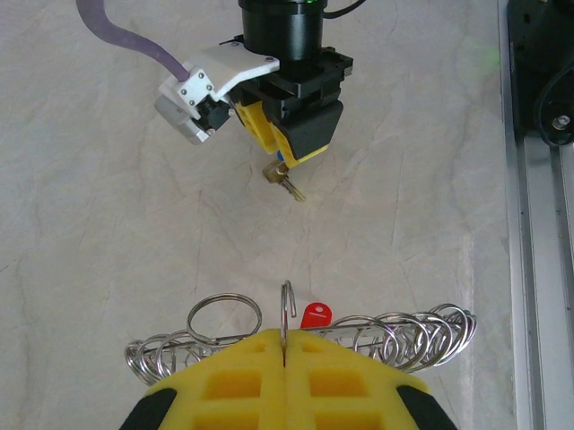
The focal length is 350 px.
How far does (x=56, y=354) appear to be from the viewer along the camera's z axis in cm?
29.5

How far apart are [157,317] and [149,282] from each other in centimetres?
3.3

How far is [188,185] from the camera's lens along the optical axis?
0.351 m

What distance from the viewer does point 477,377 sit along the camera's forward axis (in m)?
0.255

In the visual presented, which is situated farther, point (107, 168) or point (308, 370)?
point (107, 168)

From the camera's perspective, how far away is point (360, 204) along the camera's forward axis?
12.71 inches

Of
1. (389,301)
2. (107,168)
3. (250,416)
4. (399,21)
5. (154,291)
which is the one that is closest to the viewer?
(250,416)

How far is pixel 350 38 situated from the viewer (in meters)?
0.413

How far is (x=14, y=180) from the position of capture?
1.239 feet

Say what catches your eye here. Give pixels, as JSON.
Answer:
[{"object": "thin silvery keyring", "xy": [287, 305]}, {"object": "small red tag", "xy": [316, 313]}]

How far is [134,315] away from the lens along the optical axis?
302mm

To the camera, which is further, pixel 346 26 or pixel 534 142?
pixel 346 26

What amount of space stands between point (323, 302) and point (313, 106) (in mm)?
155

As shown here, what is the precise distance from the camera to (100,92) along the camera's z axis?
0.419m

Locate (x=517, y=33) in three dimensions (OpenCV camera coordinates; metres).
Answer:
(0.257, -0.199, 0.380)

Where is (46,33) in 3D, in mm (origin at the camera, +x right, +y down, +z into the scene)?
(-324, -251, 479)

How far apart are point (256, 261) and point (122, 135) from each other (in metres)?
0.214

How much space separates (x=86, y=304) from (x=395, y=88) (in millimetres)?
372
